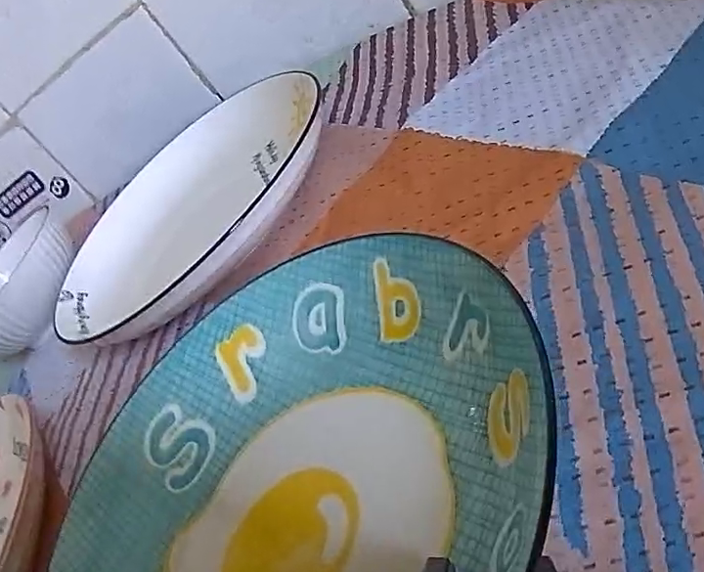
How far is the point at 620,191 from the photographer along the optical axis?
0.24 m

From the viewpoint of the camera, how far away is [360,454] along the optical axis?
0.708ft

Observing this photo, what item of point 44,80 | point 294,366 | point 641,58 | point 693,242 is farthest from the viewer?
point 44,80

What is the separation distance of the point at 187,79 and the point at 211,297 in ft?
0.74

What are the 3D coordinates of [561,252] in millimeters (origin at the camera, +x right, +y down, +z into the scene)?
(68, -12, 232)

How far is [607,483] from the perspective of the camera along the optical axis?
16.6 cm

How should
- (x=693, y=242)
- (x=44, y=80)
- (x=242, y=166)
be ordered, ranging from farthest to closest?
1. (x=44, y=80)
2. (x=242, y=166)
3. (x=693, y=242)

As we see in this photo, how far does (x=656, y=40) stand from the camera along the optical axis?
11.48 inches

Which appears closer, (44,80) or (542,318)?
(542,318)

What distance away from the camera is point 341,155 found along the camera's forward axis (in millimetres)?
380

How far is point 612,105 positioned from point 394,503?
17.9cm

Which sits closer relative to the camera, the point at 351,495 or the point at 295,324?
the point at 351,495

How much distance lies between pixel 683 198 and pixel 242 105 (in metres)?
0.31

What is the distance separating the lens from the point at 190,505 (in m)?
0.25

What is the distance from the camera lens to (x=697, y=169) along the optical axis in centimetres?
22.1

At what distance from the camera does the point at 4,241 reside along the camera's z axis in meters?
0.63

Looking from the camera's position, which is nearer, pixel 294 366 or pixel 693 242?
pixel 693 242

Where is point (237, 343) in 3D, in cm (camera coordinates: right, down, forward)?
(-4.3, 2.1, 27.2)

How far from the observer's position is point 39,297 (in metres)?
0.47

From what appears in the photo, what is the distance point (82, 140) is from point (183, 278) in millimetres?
295

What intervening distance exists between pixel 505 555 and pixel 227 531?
0.379 feet

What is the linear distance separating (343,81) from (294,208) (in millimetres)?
129

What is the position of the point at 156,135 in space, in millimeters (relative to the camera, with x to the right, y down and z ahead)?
(-153, -119, 547)
